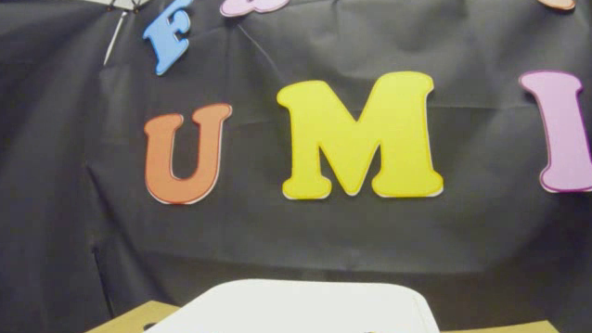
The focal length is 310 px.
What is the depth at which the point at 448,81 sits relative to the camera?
542 millimetres

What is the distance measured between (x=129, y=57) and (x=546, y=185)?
1.34 meters

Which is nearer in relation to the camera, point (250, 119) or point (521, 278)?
point (521, 278)

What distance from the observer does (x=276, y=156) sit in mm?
675

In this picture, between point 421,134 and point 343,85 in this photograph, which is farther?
point 343,85

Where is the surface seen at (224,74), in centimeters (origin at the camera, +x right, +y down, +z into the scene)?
(-19.4, -29.4, 76.6)

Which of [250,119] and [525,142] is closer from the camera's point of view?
[525,142]

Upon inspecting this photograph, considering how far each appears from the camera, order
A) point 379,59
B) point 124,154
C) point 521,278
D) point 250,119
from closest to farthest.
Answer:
1. point 521,278
2. point 379,59
3. point 250,119
4. point 124,154

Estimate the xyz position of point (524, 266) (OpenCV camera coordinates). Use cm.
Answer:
(47.2, 20.4, 43.5)

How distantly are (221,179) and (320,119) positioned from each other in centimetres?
29.6

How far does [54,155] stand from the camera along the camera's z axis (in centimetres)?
77.9

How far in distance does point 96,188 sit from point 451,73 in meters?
1.11

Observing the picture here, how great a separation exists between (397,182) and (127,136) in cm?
83.0

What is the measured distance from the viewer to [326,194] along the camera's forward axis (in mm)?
623

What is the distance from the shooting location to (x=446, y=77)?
1.786 ft

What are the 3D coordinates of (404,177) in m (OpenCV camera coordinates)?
(0.214, 0.020, 0.558)

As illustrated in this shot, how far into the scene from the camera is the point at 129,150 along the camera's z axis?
2.793ft

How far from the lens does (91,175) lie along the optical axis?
2.861ft

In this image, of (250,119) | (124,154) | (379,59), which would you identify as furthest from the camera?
(124,154)

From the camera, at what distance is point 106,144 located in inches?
34.67

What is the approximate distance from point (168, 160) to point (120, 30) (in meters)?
0.85

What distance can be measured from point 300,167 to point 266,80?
0.881 ft

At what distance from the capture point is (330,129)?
628mm
